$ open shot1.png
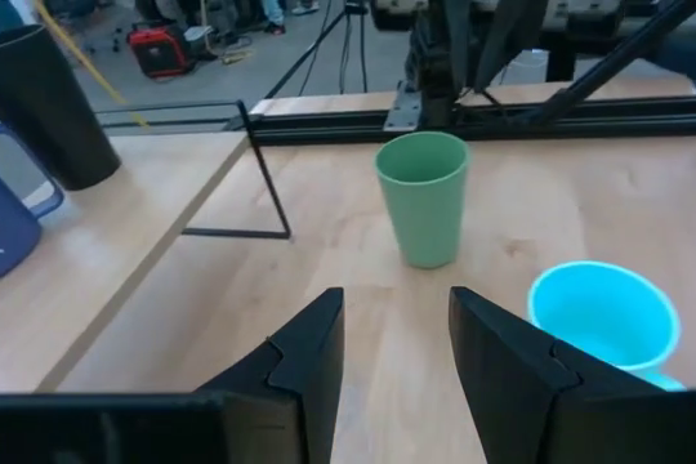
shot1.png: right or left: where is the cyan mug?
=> right
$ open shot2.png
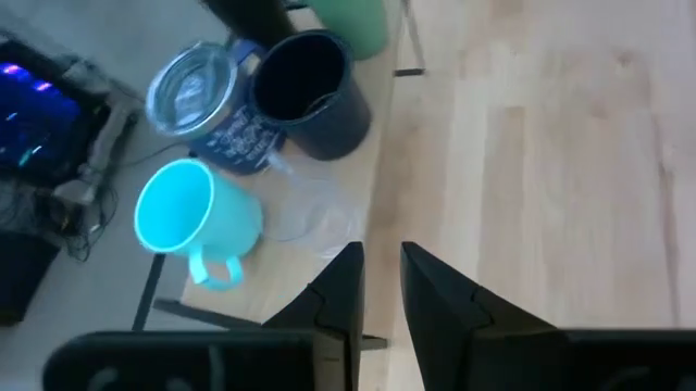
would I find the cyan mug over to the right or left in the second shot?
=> left
